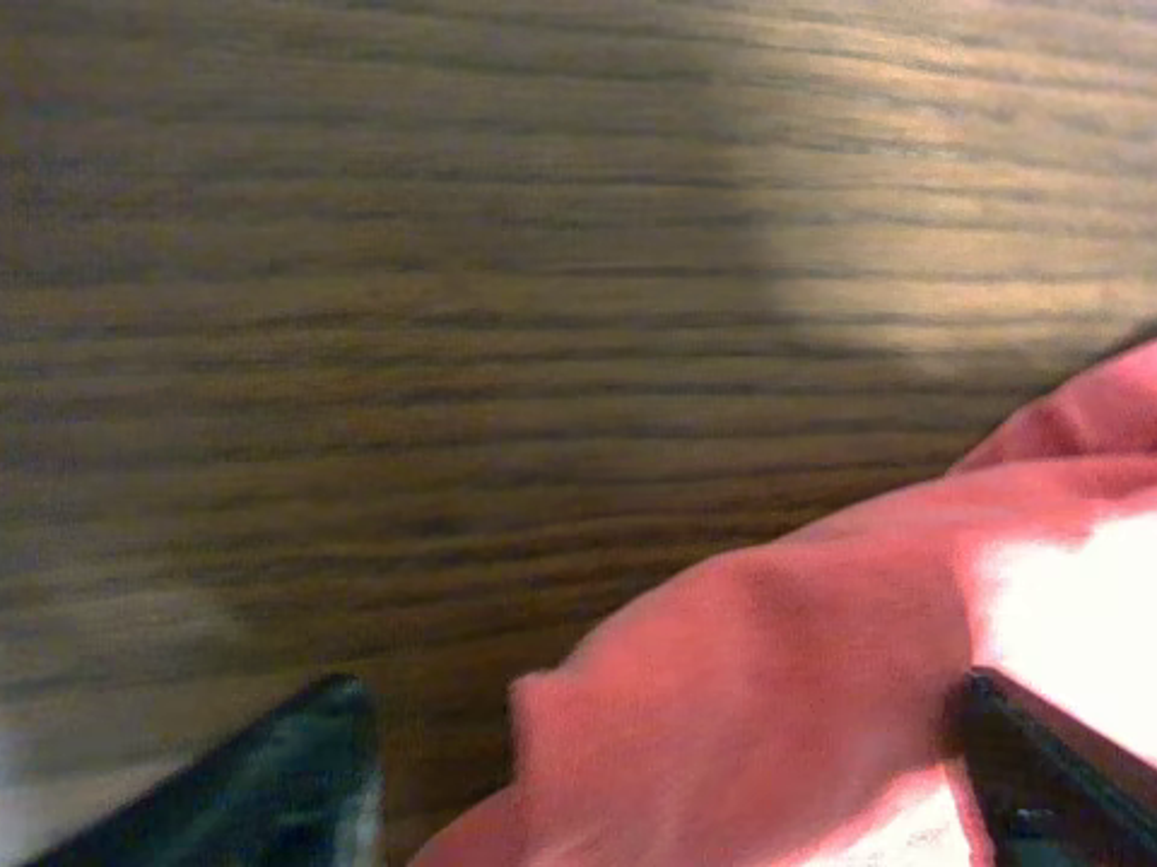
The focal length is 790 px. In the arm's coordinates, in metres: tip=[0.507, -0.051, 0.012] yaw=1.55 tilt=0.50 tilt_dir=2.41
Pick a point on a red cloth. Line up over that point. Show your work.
Red cloth: at (777, 699)
Where the gripper would land: (653, 711)
Offset right in the image ≈ 0.010 m
Offset up in the image ≈ 0.005 m
Image right, in the arm's axes = (cos(yaw), sin(yaw)) = (cos(1.55), sin(1.55)) = (0.021, 1.000)
Image up, in the arm's axes = (-sin(yaw), cos(yaw)) = (-1.000, 0.021)
Move = offset right × image right + offset up × image up = 0.010 × (0.021, 1.000) + 0.005 × (-1.000, 0.021) = (-0.005, 0.010) m
New position = tip + move = (0.507, -0.051) + (-0.005, 0.010) = (0.502, -0.041) m
Distance to move = √((-0.005)² + 0.010²) = 0.011 m
Already lined up (within 0.02 m)? 0.011 < 0.02, so yes
